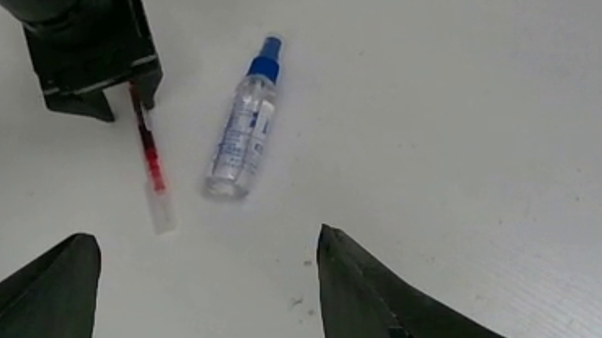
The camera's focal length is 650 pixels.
(1) From the camera's view, which side of the pen at pixel [149, 165] faces away from the bottle at pixel [243, 126], right or left, so a sideways reach there won't hit the bottle at pixel [243, 126]?
Solution: left
(2) Placing a thin print of this photo face up on a lightbox and looking down, which side would the pen at pixel [149, 165] appear on: right or left?
Solution: left
